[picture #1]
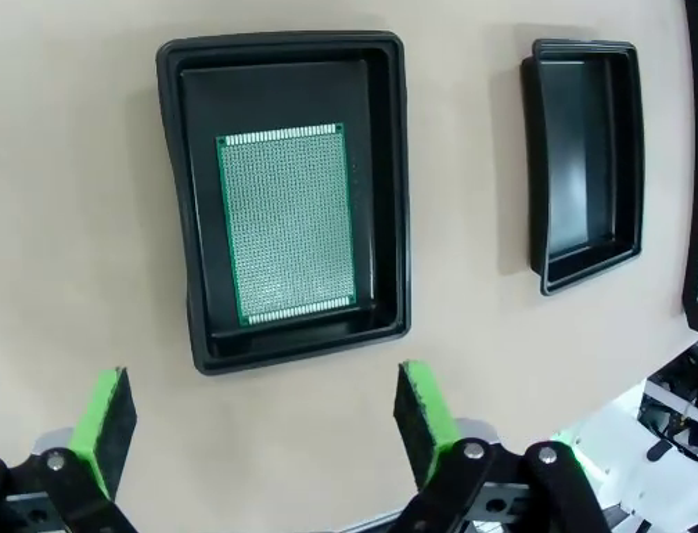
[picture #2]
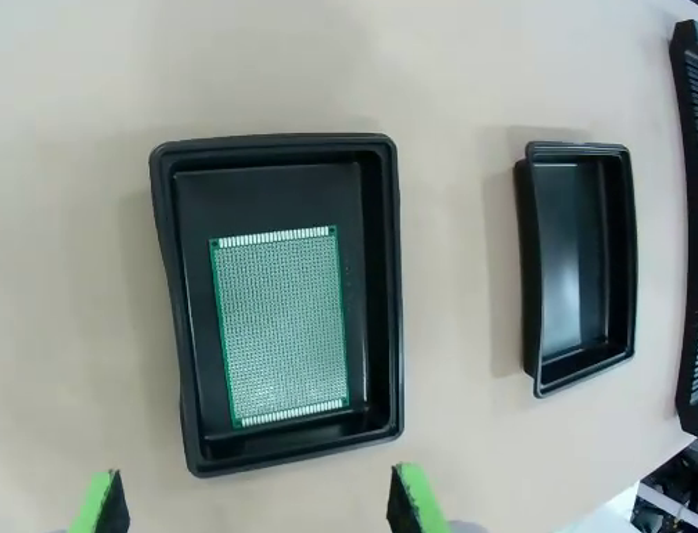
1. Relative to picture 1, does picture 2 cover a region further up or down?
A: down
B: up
B
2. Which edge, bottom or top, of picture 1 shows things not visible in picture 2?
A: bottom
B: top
A
